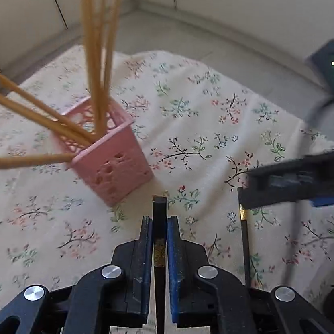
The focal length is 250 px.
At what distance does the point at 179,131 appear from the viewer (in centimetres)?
33.9

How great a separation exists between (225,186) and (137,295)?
23.3 centimetres

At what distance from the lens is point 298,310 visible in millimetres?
52

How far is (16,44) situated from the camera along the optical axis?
93.2 cm

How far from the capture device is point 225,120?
1.111 ft

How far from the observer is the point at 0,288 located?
9.70 inches

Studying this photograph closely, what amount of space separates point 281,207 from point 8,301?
35.9 cm

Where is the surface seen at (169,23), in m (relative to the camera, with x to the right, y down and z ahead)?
(0.014, -0.701, 1.071)

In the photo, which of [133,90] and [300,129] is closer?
[300,129]

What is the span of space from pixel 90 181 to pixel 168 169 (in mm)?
105

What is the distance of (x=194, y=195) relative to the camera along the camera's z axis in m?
0.284

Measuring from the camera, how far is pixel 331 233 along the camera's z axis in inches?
9.02

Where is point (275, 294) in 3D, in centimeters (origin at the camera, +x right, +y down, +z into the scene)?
(3.2, 3.7, 6.0)

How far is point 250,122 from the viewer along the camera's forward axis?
0.326 metres

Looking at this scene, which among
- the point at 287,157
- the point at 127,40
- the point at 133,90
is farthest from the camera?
the point at 127,40

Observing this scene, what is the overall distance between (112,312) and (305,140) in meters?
0.324

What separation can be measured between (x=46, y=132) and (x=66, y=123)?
0.159 meters

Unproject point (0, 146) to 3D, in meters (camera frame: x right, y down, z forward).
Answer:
(-0.305, -0.036, 0.378)

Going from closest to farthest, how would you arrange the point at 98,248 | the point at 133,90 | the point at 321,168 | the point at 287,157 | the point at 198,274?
the point at 198,274 → the point at 321,168 → the point at 98,248 → the point at 287,157 → the point at 133,90

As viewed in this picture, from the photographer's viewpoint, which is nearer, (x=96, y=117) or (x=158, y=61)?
(x=96, y=117)

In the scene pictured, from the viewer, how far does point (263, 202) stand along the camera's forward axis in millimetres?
164

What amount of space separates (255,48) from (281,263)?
2.780 ft
